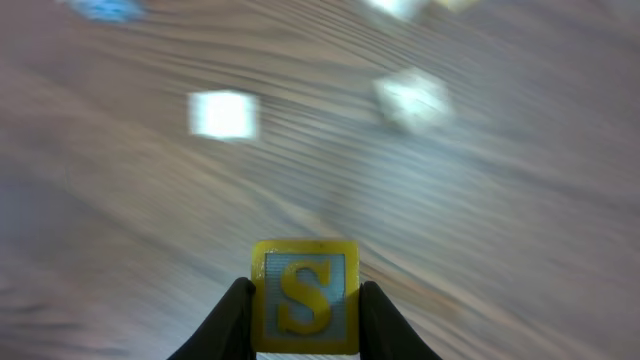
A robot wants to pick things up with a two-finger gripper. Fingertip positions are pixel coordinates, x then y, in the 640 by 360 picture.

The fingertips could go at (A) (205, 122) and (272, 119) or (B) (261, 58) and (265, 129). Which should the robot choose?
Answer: A

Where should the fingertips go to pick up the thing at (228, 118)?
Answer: [[234, 77], [239, 165]]

